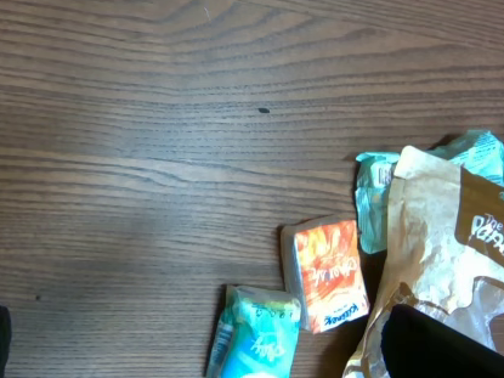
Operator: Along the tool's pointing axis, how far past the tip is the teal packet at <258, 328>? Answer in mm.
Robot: 119 mm.
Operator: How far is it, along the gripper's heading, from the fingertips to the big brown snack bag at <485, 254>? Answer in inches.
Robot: 5.5 in.
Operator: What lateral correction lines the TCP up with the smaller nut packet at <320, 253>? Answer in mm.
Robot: Right 89 mm.
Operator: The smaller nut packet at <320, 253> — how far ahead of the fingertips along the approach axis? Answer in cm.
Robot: 15.7 cm.
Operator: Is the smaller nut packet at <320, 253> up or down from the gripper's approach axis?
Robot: Down.
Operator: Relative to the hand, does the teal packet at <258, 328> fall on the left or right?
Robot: Right.
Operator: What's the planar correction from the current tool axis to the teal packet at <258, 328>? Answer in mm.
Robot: Right 43 mm, then down 128 mm.
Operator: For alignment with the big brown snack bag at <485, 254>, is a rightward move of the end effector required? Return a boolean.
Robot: True
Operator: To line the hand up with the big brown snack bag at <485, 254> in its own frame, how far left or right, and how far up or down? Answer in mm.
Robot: Right 192 mm, then down 84 mm.
